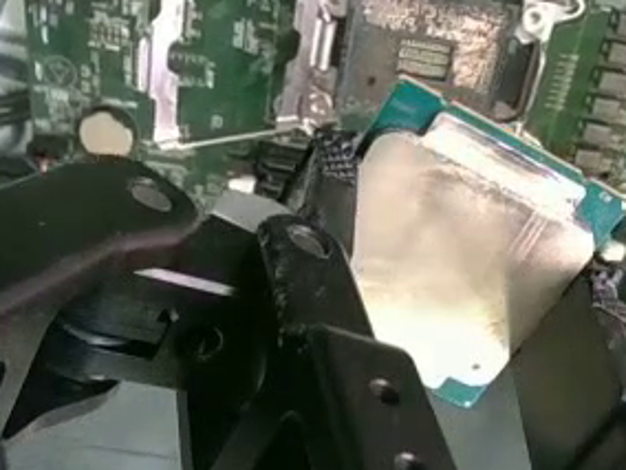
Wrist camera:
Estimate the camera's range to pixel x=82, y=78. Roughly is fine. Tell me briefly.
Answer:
It's 339 mm away.
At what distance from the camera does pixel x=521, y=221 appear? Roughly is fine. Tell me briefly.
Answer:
Depth: 142 mm.
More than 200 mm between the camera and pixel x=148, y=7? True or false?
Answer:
true
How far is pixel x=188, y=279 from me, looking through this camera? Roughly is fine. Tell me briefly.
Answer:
I'd estimate 105 mm.
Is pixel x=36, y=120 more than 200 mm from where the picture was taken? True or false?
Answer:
true
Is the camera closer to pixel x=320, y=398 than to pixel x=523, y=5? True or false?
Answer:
true
